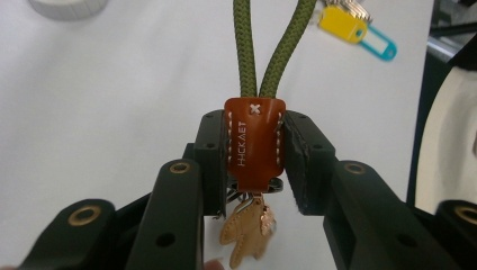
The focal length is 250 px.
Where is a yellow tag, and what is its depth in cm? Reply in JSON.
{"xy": [344, 26], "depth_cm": 22.9}
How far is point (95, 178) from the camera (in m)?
0.159
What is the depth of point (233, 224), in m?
0.151
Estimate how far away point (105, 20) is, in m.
0.193
